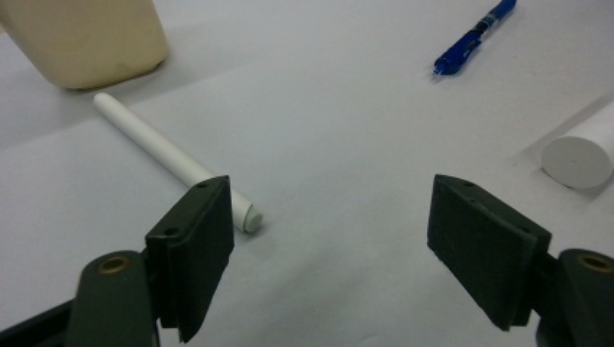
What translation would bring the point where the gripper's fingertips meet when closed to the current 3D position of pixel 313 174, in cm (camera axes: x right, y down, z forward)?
(-0.6, -0.7, 5.4)

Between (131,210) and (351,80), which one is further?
(351,80)

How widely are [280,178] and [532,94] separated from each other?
174 millimetres

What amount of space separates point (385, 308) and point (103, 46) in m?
0.224

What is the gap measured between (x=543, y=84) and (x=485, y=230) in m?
0.195

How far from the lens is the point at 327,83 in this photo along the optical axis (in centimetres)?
22.0

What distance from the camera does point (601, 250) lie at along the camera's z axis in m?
0.133

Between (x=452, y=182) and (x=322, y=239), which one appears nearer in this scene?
(x=452, y=182)

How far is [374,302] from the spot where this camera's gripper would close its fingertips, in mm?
48

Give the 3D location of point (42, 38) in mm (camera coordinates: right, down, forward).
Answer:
(-155, -80, 184)

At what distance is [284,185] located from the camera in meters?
0.163

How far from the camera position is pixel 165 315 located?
0.227ft

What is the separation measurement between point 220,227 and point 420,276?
87 millimetres

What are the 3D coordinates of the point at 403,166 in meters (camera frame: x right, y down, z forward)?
(0.052, -0.004, 0.168)

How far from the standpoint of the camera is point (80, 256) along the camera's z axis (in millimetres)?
142

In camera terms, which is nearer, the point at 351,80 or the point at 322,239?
the point at 322,239

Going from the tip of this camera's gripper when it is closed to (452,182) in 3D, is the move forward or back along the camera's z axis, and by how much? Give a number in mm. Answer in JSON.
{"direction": "back", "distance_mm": 24}

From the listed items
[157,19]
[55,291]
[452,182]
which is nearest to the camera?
[452,182]

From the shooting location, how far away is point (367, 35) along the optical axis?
26.1cm

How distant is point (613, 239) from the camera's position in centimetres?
13.7

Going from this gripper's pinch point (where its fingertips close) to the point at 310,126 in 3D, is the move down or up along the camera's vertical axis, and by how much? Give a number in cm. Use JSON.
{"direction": "up", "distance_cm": 3.6}

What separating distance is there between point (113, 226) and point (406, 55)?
8.82 inches

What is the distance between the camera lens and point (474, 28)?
0.243 metres

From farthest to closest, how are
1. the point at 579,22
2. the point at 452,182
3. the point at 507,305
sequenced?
1. the point at 579,22
2. the point at 452,182
3. the point at 507,305

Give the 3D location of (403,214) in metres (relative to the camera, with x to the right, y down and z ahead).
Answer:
(0.046, 0.019, 0.149)

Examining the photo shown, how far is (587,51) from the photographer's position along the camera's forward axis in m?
0.235

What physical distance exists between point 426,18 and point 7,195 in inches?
12.79
